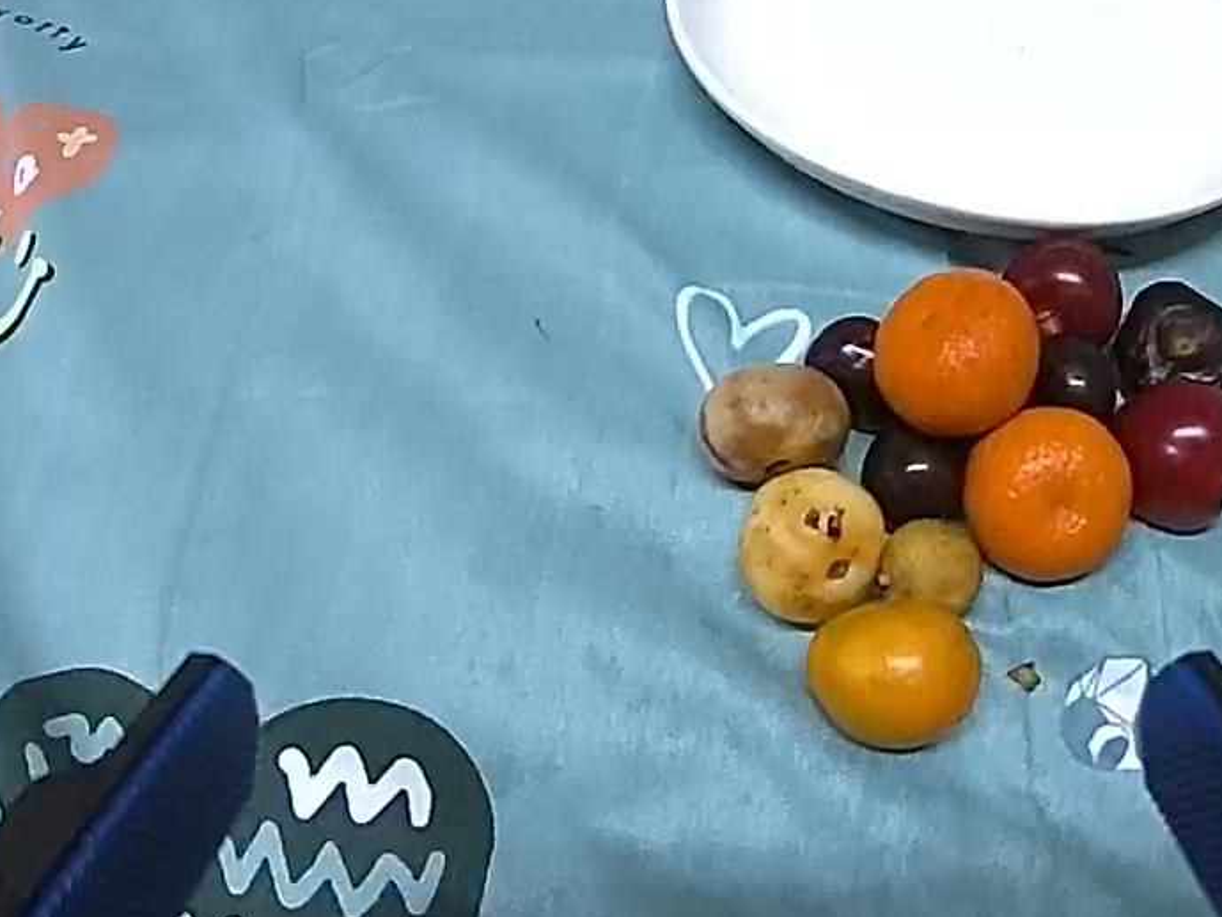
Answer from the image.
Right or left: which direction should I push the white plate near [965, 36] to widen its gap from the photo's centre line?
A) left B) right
B

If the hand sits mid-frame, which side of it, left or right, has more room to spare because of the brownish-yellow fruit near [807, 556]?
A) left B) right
A

